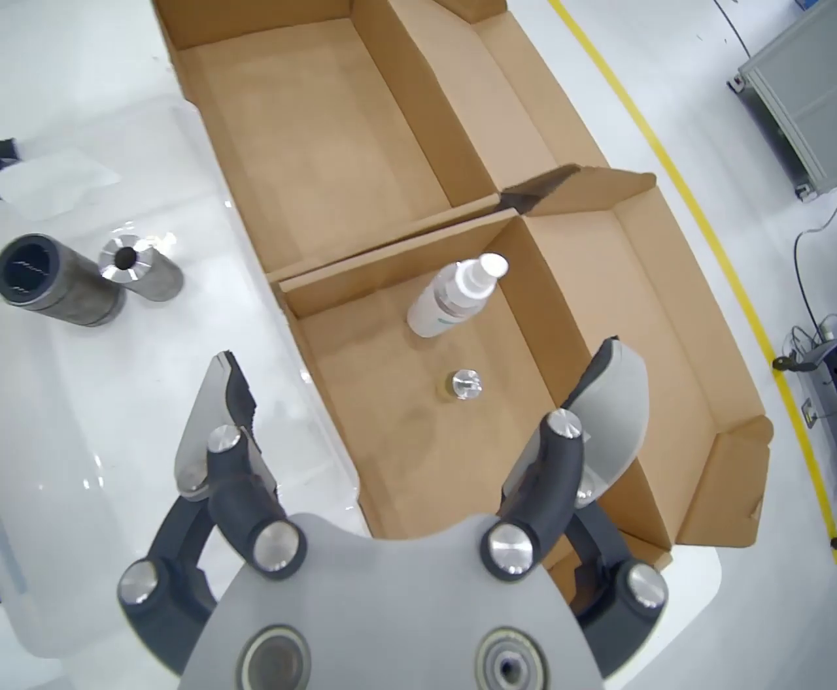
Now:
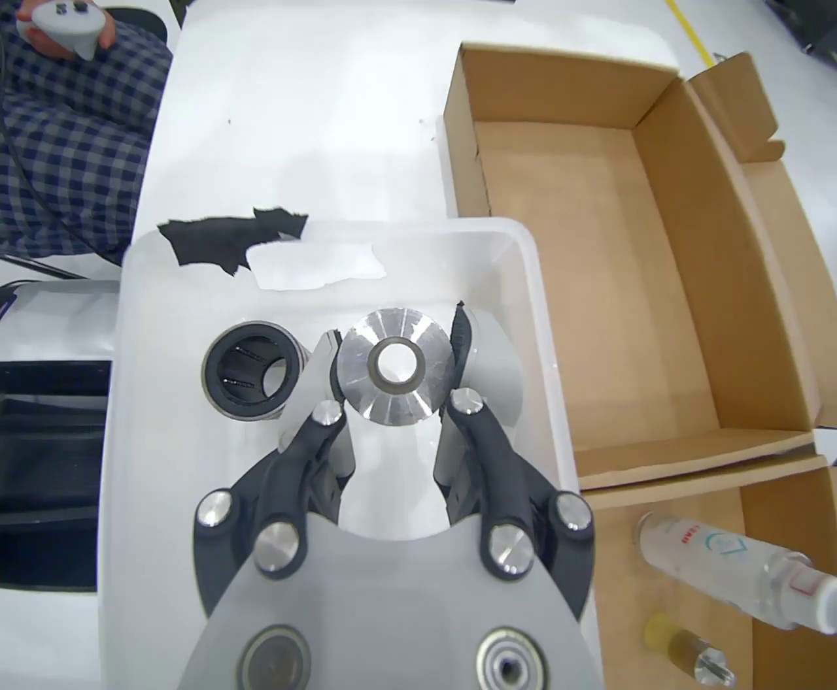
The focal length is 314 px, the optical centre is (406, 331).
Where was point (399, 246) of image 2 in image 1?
[99, 141]
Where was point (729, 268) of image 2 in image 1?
[425, 101]
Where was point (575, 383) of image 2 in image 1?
[331, 226]
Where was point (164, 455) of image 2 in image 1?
out of view
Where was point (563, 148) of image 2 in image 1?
[288, 47]
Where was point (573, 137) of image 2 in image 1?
[295, 35]
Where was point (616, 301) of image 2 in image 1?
[356, 157]
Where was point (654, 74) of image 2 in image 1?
out of view
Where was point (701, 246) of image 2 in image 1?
[409, 93]
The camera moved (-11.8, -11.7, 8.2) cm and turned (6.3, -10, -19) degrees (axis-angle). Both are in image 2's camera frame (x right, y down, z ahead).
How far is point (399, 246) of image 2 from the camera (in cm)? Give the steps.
Match in image 1: (99, 141)
Lens distortion: too large to triangulate
Depth by eye ≈ 16.3 cm
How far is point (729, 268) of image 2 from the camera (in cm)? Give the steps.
Match in image 1: (425, 101)
Lens distortion: too large to triangulate
Depth by eye ≈ 22.7 cm
